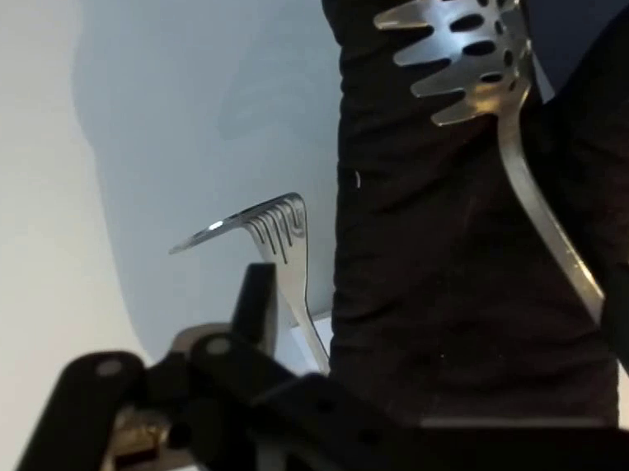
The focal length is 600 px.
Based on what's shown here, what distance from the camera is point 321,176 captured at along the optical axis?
574 mm

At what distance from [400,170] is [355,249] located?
4.3 centimetres

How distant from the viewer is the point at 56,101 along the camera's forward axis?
462 millimetres

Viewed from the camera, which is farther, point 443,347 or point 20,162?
point 20,162

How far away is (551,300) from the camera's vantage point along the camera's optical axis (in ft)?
0.867

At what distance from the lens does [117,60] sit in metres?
0.498

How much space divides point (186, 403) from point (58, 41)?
1.451ft

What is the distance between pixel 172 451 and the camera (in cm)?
11.8

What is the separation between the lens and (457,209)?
26.4 cm

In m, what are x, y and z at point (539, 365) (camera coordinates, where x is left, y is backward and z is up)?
(-0.099, -0.267, -0.057)

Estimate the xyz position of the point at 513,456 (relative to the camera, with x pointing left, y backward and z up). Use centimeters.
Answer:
(-2.9, -8.9, -3.2)

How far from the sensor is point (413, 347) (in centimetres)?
27.6

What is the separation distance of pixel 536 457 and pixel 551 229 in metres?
0.187

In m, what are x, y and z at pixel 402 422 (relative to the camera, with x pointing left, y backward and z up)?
(-0.040, -0.276, -0.084)

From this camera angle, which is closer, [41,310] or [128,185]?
[41,310]

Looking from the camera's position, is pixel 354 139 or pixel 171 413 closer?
pixel 171 413

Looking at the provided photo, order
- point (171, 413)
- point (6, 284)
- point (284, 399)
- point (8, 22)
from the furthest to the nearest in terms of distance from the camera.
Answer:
point (8, 22) > point (6, 284) > point (171, 413) > point (284, 399)

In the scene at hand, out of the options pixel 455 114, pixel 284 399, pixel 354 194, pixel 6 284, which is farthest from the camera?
pixel 6 284

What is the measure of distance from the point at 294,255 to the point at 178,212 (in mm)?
143

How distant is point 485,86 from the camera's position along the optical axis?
24.4 cm

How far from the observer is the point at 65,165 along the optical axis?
452 millimetres

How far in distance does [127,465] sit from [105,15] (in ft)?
1.553

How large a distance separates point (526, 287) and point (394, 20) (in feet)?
0.420
